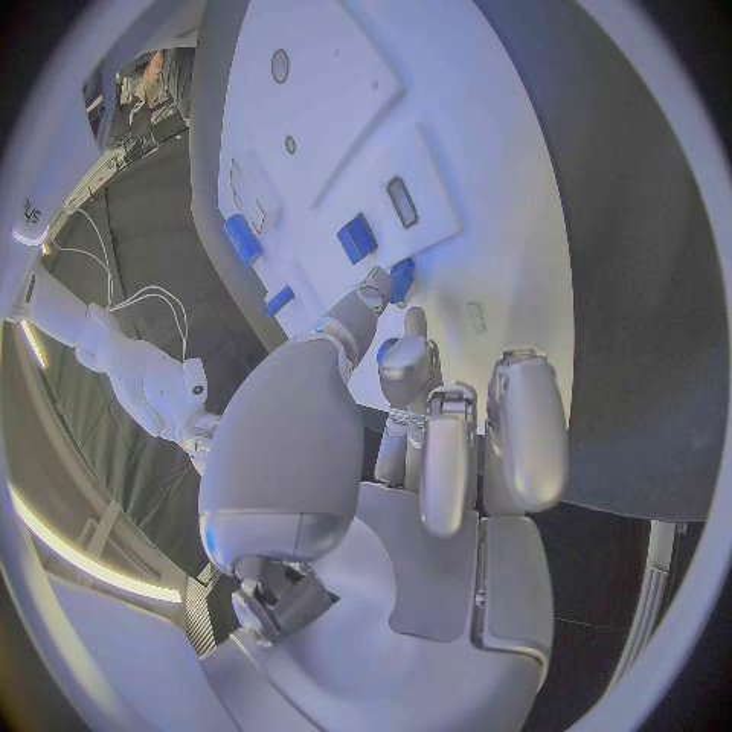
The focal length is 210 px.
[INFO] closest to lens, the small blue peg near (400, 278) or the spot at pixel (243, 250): The small blue peg near (400, 278).
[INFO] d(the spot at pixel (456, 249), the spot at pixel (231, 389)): 1.174 m.
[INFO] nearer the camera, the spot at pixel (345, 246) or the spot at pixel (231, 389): The spot at pixel (345, 246).
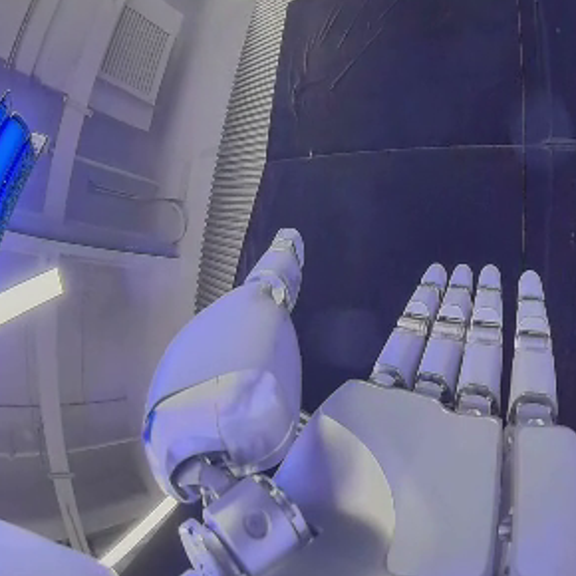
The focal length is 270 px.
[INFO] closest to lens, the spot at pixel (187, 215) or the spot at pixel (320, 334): The spot at pixel (320, 334).
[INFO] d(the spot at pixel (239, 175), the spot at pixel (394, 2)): 0.814 m.
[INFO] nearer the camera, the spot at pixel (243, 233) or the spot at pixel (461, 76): The spot at pixel (461, 76).
